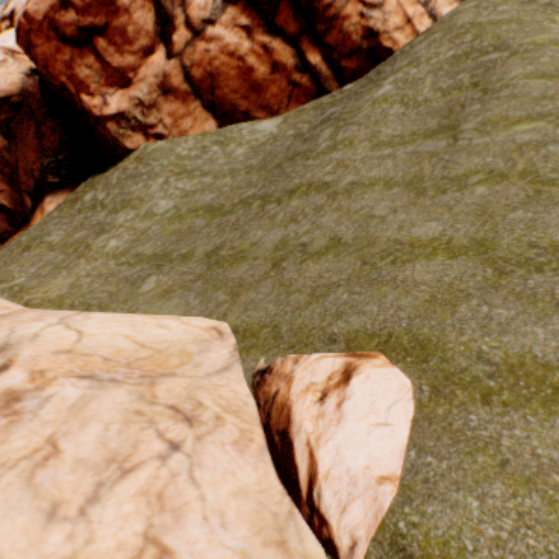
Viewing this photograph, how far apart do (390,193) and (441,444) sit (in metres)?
8.56

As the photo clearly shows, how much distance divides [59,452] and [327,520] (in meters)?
3.99

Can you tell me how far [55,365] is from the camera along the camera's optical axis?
9.17m

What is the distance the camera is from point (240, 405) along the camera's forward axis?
8.89 meters

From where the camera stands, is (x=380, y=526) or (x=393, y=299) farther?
(x=393, y=299)

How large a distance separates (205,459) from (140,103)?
82.5ft

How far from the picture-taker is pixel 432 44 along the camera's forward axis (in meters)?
21.6

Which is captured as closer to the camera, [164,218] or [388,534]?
[388,534]

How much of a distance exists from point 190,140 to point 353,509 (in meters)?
24.7

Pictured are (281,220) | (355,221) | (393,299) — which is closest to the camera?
(393,299)

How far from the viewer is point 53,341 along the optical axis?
9.98 metres

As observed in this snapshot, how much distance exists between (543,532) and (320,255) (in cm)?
817

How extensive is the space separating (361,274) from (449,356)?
3.48m

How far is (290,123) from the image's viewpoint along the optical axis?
25.3m

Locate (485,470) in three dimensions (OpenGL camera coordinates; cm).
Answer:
(253, -233, -575)

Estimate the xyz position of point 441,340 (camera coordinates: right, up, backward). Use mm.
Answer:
(2723, -1006, -7873)

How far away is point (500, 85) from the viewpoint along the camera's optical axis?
15.9m

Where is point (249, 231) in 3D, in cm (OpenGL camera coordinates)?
(-92, 159, -1595)

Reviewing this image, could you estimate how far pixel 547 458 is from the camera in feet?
18.5

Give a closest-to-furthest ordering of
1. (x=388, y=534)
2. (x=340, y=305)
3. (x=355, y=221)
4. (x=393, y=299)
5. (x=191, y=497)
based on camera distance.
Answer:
(x=388, y=534), (x=191, y=497), (x=393, y=299), (x=340, y=305), (x=355, y=221)

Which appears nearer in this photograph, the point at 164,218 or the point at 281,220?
the point at 281,220

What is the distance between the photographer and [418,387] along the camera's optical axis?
726 centimetres

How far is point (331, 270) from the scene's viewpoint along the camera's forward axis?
450 inches
